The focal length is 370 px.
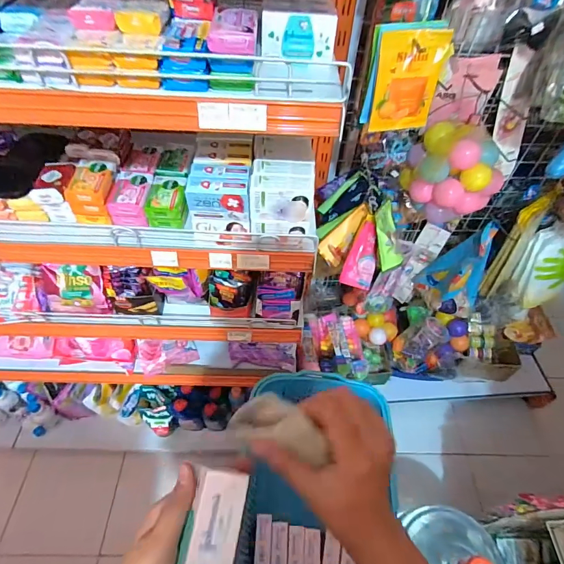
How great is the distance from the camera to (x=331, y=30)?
44.3cm

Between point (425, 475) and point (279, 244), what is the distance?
3.769 ft

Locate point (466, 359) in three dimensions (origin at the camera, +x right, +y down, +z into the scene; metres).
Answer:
(0.617, 0.260, 1.229)

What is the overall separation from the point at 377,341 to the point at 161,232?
0.895m

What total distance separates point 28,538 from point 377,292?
129.8 cm

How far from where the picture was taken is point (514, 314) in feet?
4.440

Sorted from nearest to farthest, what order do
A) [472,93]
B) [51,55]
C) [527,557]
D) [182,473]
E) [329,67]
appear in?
1. [182,473]
2. [51,55]
3. [329,67]
4. [472,93]
5. [527,557]

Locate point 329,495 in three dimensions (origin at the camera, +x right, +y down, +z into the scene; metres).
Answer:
(0.033, 0.147, 0.253)

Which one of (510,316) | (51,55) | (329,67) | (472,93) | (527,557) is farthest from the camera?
(510,316)

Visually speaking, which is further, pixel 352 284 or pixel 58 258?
pixel 58 258

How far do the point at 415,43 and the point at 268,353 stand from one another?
769 millimetres

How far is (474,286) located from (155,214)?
0.939 metres

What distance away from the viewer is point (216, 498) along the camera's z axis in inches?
9.72

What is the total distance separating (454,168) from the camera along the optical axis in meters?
0.762

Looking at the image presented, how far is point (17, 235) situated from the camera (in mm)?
624

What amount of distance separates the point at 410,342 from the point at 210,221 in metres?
0.958

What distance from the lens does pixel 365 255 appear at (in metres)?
0.759

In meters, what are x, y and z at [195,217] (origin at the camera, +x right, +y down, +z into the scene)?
(-0.133, -0.100, 0.566)

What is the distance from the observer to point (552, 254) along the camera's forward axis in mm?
1113

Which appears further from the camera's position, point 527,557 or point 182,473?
point 527,557

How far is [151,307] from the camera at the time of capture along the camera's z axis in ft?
2.577

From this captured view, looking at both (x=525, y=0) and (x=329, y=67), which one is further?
(x=525, y=0)

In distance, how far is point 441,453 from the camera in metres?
1.317
